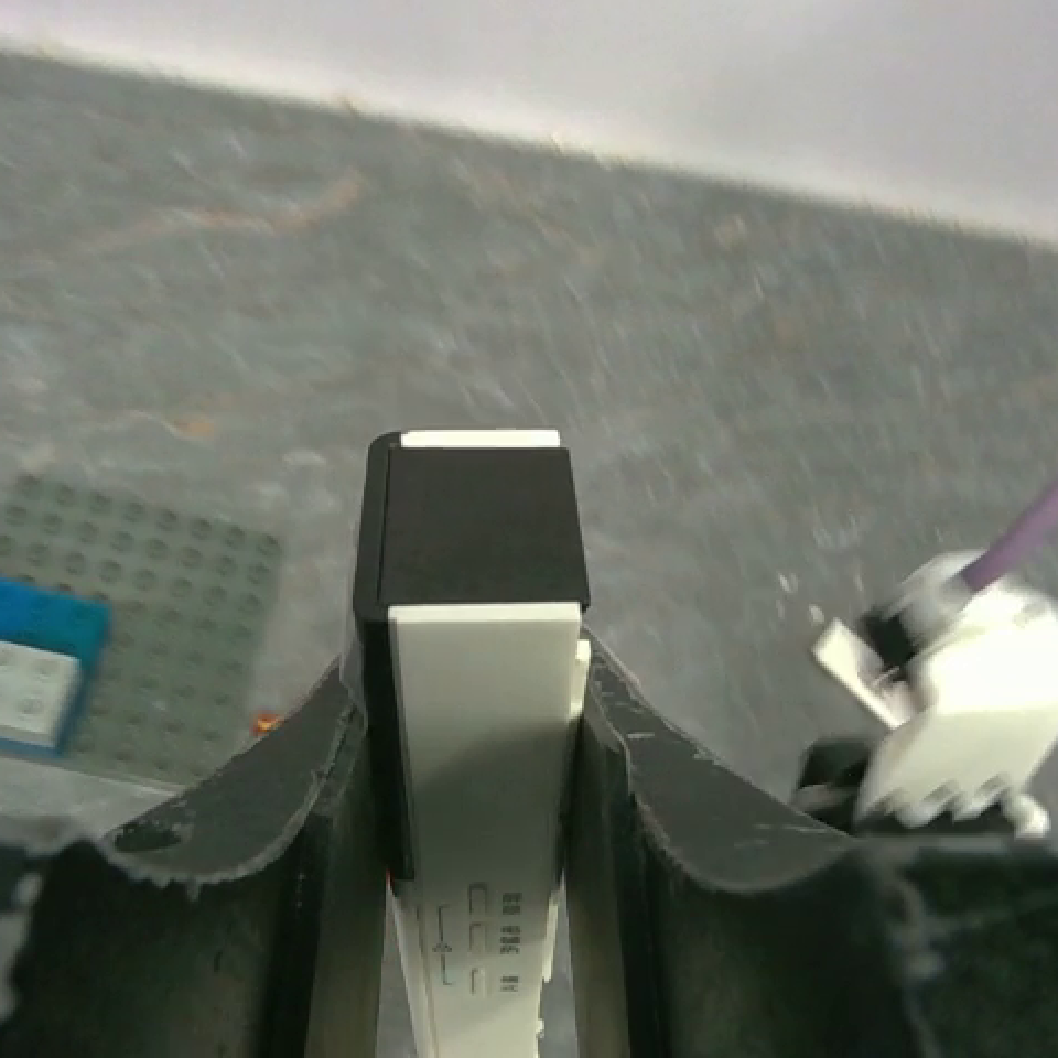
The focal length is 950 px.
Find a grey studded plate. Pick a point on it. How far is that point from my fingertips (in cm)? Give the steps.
Where the fingertips would meet: at (478, 655), depth ≈ 14.9 cm
Grey studded plate: at (177, 567), depth ≈ 44.1 cm
Ahead = object depth − fingertip depth = 44.1 − 14.9 = 29.2 cm
Right of the fingertips ≈ -14.4 cm
Down from the fingertips ≈ -0.2 cm
Straight-line distance = √(ahead² + right² + down²) = √(29.2² + (-14.4)² + (-0.2)²) = 32.6 cm
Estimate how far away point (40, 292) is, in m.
0.503
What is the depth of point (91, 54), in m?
0.602
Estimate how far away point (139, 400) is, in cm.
48.7
